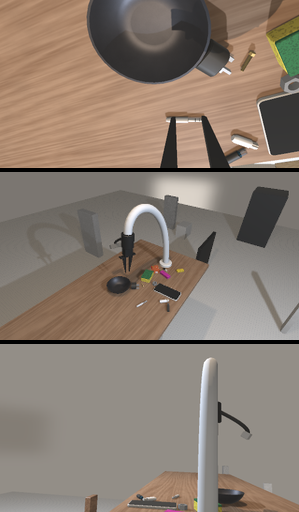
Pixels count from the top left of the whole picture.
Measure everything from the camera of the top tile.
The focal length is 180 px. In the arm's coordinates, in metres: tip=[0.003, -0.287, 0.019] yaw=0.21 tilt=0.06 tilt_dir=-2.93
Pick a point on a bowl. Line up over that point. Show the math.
Bowl: at (148, 23)
Where the gripper would land: (185, 52)
Gap right in the picture ~ -0.048 m
Gap up in the picture ~ 0.036 m
Picture right, in the arm's axes = (cos(yaw), sin(yaw)) = (cos(0.21), sin(0.21)) = (0.978, 0.208)
Picture up, in the arm's axes = (-sin(yaw), cos(yaw)) = (-0.208, 0.978)
Move = gap right * picture right + gap up * picture up = -0.048 * (0.978, 0.208) + 0.036 * (-0.208, 0.978) = (-0.054, 0.025) m
New position = tip + move = (0.003, -0.287) + (-0.054, 0.025) = (-0.051, -0.262) m
Distance to move = sqrt((-0.054)**2 + 0.025**2) = 0.060 m
Lined up to begin with (within 0.02 m)? 0.060 >= 0.02, so no
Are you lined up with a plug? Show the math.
Plug: at (215, 59)
Where the gripper would land: (185, 52)
Gap right in the picture ~ 0.036 m
Gap up in the picture ~ -0.003 m
Picture right, in the arm's axes = (cos(yaw), sin(yaw)) = (cos(0.21), sin(0.21)) = (0.978, 0.208)
Picture up, in the arm's axes = (-sin(yaw), cos(yaw)) = (-0.208, 0.978)
Move = gap right * picture right + gap up * picture up = 0.036 * (0.978, 0.208) + (-0.003) * (-0.208, 0.978) = (0.036, 0.005) m
New position = tip + move = (0.003, -0.287) + (0.036, 0.005) = (0.039, -0.282) m
Distance to move = sqrt(0.036**2 + 0.005**2) = 0.036 m
Lined up (within 0.02 m)? 0.036 >= 0.02, so no
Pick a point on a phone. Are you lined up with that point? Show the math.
Phone: at (286, 122)
Where the gripper would land: (185, 52)
Gap right in the picture ~ 0.171 m
Gap up in the picture ~ -0.141 m
Picture right, in the arm's axes = (cos(yaw), sin(yaw)) = (cos(0.21), sin(0.21)) = (0.978, 0.208)
Picture up, in the arm's axes = (-sin(yaw), cos(yaw)) = (-0.208, 0.978)
Move = gap right * picture right + gap up * picture up = 0.171 * (0.978, 0.208) + (-0.141) * (-0.208, 0.978) = (0.197, -0.102) m
New position = tip + move = (0.003, -0.287) + (0.197, -0.102) = (0.200, -0.389) m
Distance to move = sqrt(0.197**2 + (-0.102)**2) = 0.222 m
Lined up (within 0.02 m)? 0.222 >= 0.02, so no
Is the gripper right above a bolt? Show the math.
Bolt: at (247, 60)
Where the gripper would land: (185, 52)
Gap right in the picture ~ 0.088 m
Gap up in the picture ~ -0.020 m
Picture right, in the arm's axes = (cos(yaw), sin(yaw)) = (cos(0.21), sin(0.21)) = (0.978, 0.208)
Picture up, in the arm's axes = (-sin(yaw), cos(yaw)) = (-0.208, 0.978)
Move = gap right * picture right + gap up * picture up = 0.088 * (0.978, 0.208) + (-0.020) * (-0.208, 0.978) = (0.090, -0.001) m
New position = tip + move = (0.003, -0.287) + (0.090, -0.001) = (0.093, -0.288) m
Distance to move = sqrt(0.090**2 + (-0.001)**2) = 0.090 m
Lined up (within 0.02 m)? 0.090 >= 0.02, so no
